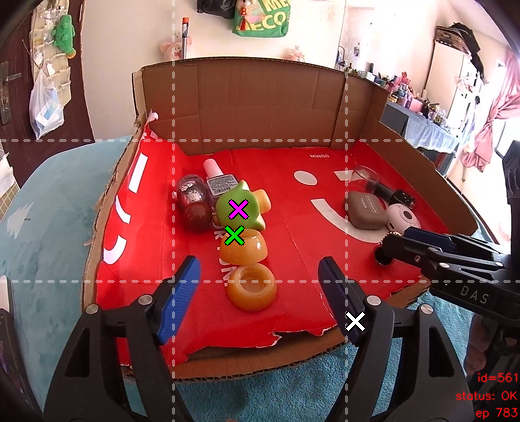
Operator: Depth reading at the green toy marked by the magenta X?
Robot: 16.2cm
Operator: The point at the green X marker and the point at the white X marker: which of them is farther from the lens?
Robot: the point at the green X marker
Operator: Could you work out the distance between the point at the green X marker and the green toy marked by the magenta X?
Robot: 2.3cm
